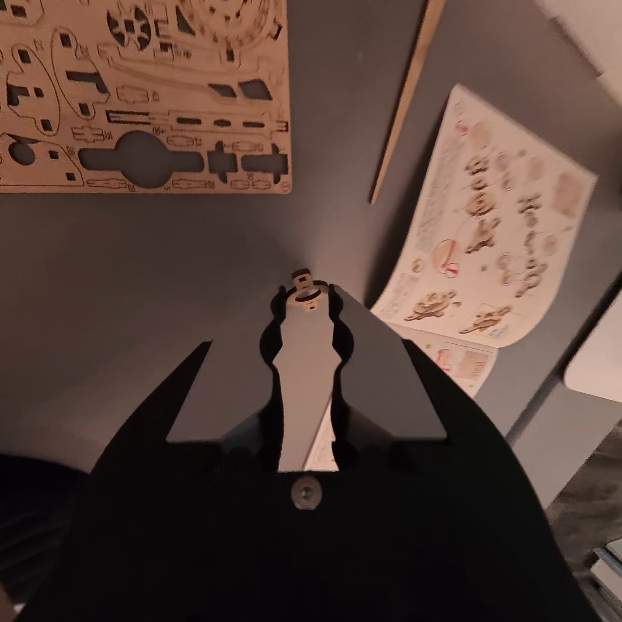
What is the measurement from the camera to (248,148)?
138 mm

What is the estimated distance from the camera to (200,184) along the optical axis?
0.138 metres

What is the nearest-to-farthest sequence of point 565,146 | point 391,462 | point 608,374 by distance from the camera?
point 391,462 < point 565,146 < point 608,374

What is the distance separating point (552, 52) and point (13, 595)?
508 millimetres

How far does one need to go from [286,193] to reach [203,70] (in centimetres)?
6.5

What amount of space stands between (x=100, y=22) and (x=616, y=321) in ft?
1.424

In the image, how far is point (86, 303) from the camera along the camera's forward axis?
14.8 centimetres

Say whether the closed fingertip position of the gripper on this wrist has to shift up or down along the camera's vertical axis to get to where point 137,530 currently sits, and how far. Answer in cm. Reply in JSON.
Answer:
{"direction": "down", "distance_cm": 5.1}

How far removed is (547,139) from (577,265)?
0.112 meters

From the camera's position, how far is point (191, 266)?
154mm

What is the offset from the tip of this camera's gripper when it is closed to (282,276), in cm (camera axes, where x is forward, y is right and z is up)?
(1.6, -1.7, 0.9)

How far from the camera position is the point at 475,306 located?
7.56 inches

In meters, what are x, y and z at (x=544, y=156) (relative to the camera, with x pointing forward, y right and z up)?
(0.178, 0.159, 0.106)

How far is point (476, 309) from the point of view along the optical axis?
0.193 metres

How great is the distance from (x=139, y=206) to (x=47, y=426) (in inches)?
6.05

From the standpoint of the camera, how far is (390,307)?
0.598ft

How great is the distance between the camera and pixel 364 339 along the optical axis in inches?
3.75

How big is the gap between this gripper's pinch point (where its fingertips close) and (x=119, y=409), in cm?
15.1

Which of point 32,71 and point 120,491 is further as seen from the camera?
point 32,71

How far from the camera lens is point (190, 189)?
0.138 m

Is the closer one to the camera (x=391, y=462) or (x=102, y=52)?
(x=391, y=462)

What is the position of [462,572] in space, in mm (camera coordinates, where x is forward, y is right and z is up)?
(41, 24, -41)

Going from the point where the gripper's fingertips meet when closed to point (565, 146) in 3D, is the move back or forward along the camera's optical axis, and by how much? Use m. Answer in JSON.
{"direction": "forward", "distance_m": 0.029}

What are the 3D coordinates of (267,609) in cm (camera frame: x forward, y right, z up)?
(3.8, -0.6, -4.3)

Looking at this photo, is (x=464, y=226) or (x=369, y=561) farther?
(x=464, y=226)

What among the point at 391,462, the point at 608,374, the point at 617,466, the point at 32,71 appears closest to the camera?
the point at 391,462

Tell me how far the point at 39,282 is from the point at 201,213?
3.64 inches
